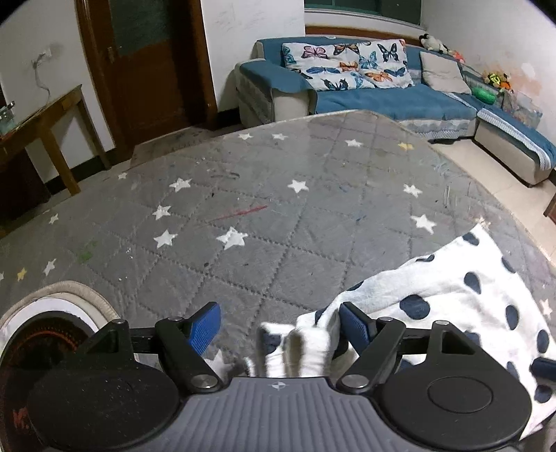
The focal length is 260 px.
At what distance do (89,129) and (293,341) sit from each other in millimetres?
2207

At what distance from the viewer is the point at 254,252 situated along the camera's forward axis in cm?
22.8

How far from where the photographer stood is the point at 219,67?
5.129 ft

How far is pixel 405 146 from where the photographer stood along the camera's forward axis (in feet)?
1.131

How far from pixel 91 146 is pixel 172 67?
914 millimetres

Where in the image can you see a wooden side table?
(38, 129)

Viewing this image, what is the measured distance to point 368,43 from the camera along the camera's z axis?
1513mm

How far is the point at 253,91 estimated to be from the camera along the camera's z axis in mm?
1290

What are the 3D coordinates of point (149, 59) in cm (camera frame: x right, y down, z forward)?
(-102.8, -146.2, 144.5)

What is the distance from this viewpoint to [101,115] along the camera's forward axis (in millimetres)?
1437

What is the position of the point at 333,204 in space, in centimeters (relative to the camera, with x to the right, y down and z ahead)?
(5.6, -4.1, 26.3)

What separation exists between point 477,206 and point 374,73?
1.910 meters

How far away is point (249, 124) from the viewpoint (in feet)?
5.166

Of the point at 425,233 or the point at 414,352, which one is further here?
the point at 425,233

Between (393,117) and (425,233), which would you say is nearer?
(425,233)

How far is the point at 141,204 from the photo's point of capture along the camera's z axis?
0.286 metres

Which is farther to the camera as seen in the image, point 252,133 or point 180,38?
point 180,38

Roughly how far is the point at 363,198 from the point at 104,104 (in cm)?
207.2
